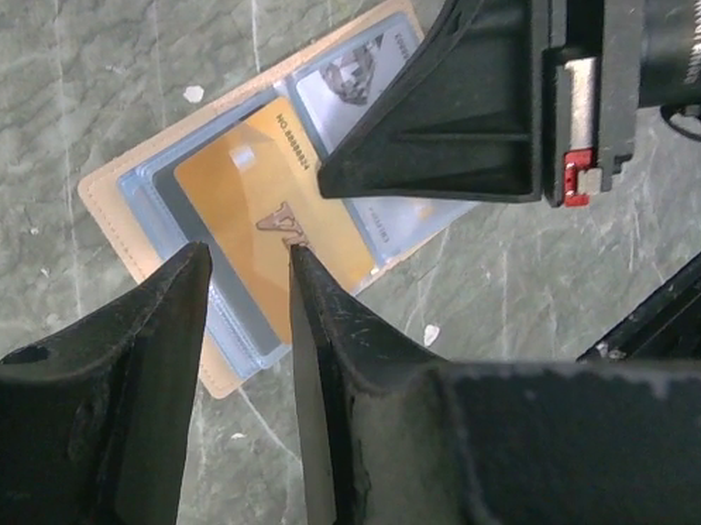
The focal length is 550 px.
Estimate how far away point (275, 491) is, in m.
0.240
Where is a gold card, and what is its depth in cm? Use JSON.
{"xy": [250, 185], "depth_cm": 21.9}
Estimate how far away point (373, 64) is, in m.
0.239
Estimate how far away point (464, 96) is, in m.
0.193
